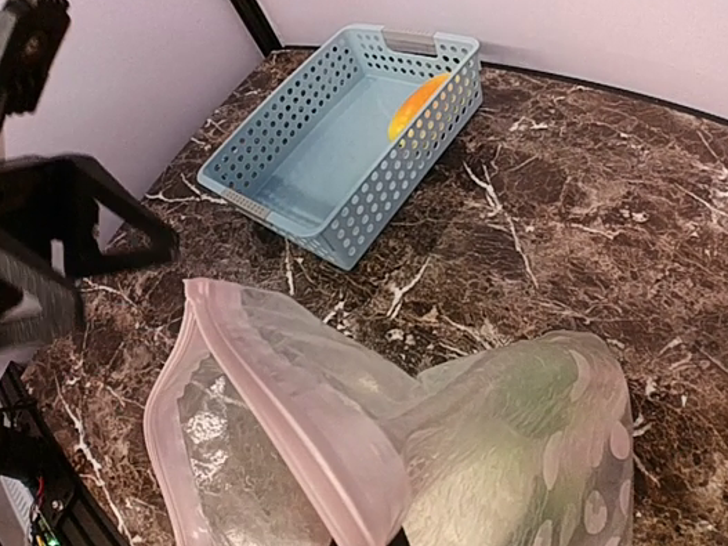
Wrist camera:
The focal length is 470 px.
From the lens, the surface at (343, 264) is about 0.454m away.
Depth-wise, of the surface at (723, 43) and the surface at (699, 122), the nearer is the surface at (723, 43).
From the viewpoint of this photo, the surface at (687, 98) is 0.441m away.
